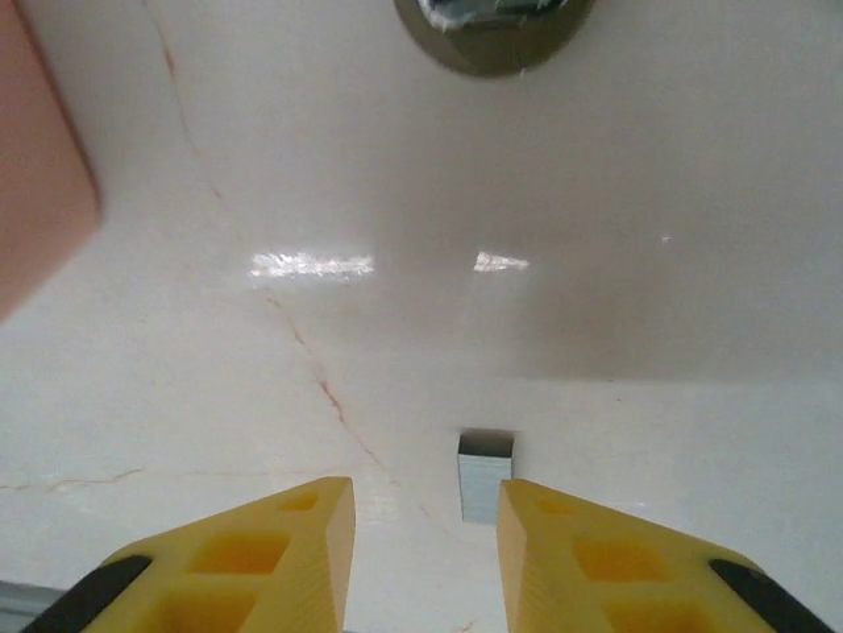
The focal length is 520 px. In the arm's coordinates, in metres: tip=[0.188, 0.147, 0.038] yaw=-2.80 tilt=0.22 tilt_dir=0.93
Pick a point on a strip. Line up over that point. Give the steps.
Strip: at (485, 472)
Going straight down, the gripper lands at: (447, 402)
Gap right in the image ≈ 0.009 m
Gap up in the image ≈ -0.018 m
Image right, in the arm's axes = (cos(yaw), sin(yaw)) = (cos(-2.80), sin(-2.80)) = (-0.942, -0.335)
Image up, in the arm's axes = (-sin(yaw), cos(yaw)) = (0.335, -0.942)
Move = gap right * image right + gap up * image up = 0.009 * (-0.942, -0.335) + (-0.018) * (0.335, -0.942) = (-0.015, 0.014) m
Target = tip + move = (0.188, 0.147) + (-0.015, 0.014) = (0.173, 0.161) m
Distance to move = sqrt((-0.015)^2 + 0.014^2) = 0.021 m
Lined up already (within 0.02 m)? 0.021 >= 0.02, so no
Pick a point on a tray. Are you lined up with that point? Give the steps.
Tray: at (40, 198)
Going straight down, the gripper lands at: (447, 402)
Gap right in the image ≈ -0.068 m
Gap up in the image ≈ 0.050 m
Image right, in the arm's axes = (cos(yaw), sin(yaw)) = (cos(-2.80), sin(-2.80)) = (-0.942, -0.335)
Image up, in the arm's axes = (-sin(yaw), cos(yaw)) = (0.335, -0.942)
Move = gap right * image right + gap up * image up = -0.068 * (-0.942, -0.335) + 0.050 * (0.335, -0.942) = (0.081, -0.024) m
Target = tip + move = (0.188, 0.147) + (0.081, -0.024) = (0.269, 0.123) m
Distance to move = sqrt(0.081^2 + (-0.024)^2) = 0.084 m
Lined up (within 0.02 m)? 0.084 >= 0.02, so no
